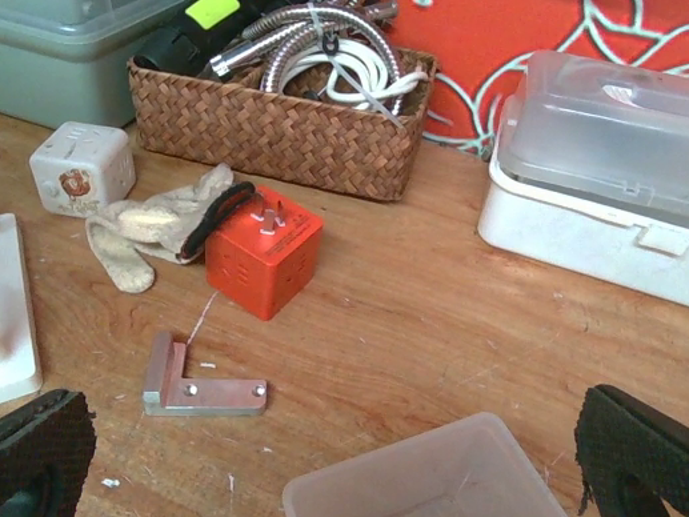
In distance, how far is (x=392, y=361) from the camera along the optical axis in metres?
0.35

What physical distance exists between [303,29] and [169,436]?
338 millimetres

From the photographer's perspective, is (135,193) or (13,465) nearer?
(13,465)

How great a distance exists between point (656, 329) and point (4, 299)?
47.0 centimetres

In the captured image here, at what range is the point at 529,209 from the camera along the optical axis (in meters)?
0.41

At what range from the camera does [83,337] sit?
13.09 inches

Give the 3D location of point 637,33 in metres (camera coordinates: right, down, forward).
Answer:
(0.275, -0.211, 0.480)

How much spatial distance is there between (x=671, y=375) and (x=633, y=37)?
31.2 cm

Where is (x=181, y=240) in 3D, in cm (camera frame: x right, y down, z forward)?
(-10.3, -1.2, 32.4)

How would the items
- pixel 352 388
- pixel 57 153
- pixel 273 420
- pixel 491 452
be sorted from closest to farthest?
pixel 491 452 → pixel 273 420 → pixel 352 388 → pixel 57 153

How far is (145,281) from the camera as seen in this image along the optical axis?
1.197 feet

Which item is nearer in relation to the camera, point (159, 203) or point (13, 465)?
point (13, 465)

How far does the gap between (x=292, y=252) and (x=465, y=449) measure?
0.517ft

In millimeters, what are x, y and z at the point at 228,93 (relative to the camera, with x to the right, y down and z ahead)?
(-97, -138, 424)

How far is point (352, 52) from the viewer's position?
0.47 meters

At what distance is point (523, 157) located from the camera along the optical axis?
15.62 inches

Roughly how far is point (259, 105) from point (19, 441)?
0.38m

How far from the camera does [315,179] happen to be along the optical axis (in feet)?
1.50

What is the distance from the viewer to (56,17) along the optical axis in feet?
1.33

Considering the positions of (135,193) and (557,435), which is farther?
(135,193)

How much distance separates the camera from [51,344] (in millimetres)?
325

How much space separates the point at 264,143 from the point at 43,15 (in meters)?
0.21

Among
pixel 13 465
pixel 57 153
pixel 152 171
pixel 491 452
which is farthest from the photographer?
pixel 152 171
